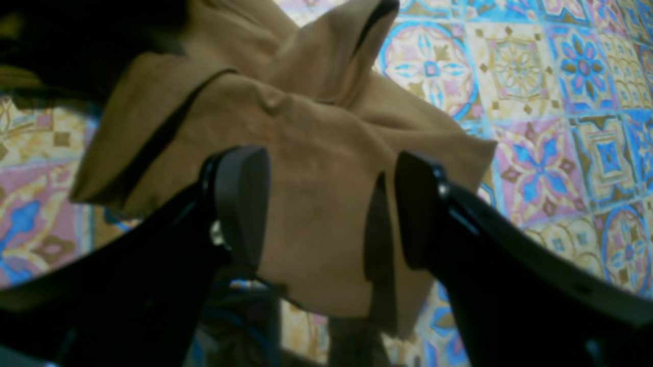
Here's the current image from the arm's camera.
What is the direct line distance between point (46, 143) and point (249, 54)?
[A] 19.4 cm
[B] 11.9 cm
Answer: B
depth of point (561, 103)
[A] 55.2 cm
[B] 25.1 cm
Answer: B
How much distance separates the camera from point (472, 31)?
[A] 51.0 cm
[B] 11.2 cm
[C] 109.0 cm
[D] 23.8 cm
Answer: D
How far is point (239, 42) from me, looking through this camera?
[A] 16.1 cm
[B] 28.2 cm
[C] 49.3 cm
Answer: A
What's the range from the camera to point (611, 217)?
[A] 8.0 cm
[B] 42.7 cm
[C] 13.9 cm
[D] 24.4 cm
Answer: D
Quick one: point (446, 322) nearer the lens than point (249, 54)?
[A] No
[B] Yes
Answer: A
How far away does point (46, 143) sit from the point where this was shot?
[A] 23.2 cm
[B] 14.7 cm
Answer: B
